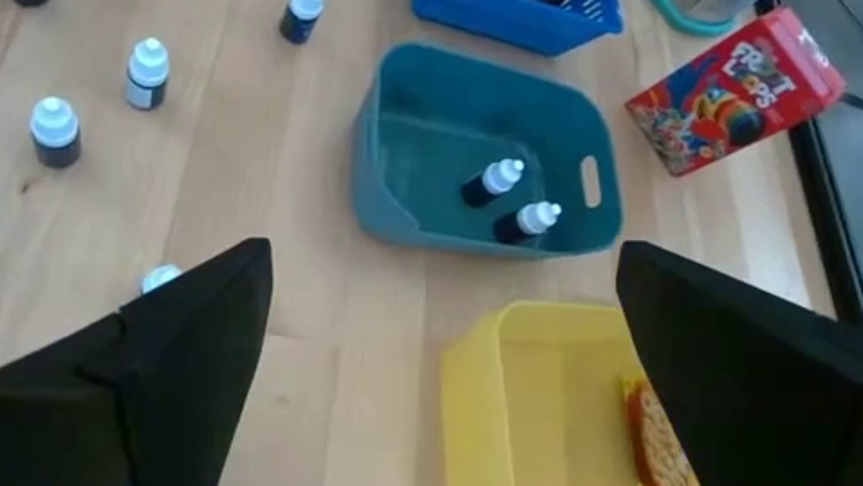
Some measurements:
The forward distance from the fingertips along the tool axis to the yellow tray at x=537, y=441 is 6.1 inches.
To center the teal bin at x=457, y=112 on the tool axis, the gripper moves 1.1 inches right and 1.7 inches down.
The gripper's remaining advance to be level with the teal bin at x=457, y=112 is 10.4 inches.
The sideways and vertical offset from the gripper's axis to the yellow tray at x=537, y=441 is 2.7 inches right and 7.9 inches down.
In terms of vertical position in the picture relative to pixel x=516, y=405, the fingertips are further up.
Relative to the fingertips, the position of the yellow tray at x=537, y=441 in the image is lower.
